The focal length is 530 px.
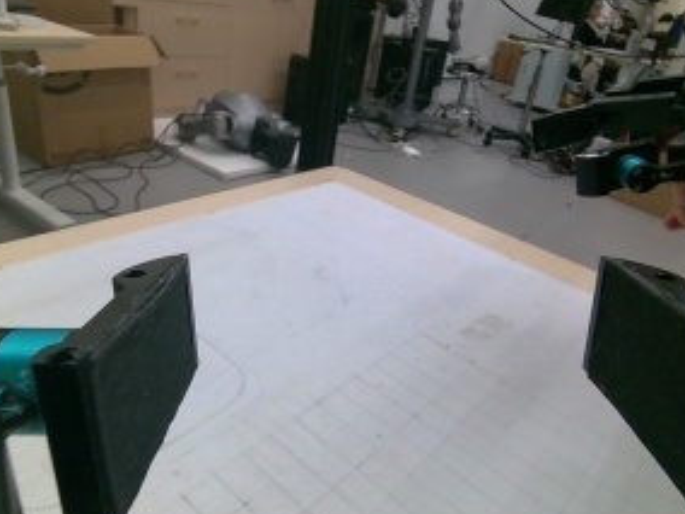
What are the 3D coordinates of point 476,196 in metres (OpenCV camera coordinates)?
(0.682, -0.307, 2.674)

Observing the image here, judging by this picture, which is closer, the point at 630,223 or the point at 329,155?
the point at 329,155

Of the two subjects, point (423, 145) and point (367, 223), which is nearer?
point (367, 223)

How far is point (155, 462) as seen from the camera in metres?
0.270

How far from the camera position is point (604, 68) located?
4195 mm

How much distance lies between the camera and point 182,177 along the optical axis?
231.7 centimetres

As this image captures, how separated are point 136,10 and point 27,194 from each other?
1.277 m

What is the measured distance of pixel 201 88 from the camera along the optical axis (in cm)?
299.9

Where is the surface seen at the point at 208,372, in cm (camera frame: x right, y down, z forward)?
(-8.6, 7.4, 33.4)

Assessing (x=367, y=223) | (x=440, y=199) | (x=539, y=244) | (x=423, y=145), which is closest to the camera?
(x=367, y=223)

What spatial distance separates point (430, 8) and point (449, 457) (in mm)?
3742

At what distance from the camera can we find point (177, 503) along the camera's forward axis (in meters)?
0.252

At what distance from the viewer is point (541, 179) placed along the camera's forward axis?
3.119m

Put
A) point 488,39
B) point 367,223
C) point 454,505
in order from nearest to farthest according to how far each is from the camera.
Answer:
1. point 454,505
2. point 367,223
3. point 488,39

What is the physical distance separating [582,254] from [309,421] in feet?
7.219

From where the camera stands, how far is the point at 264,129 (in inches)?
99.14

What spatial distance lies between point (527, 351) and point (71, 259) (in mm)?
373

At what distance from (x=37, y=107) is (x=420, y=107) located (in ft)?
8.484

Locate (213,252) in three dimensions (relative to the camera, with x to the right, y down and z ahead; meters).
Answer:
(-0.116, -0.004, 0.471)

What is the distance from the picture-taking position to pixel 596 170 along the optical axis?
0.280m

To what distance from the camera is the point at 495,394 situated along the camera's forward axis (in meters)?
0.357

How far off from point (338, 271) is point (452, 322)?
0.112 m

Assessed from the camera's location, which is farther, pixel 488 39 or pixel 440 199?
pixel 488 39
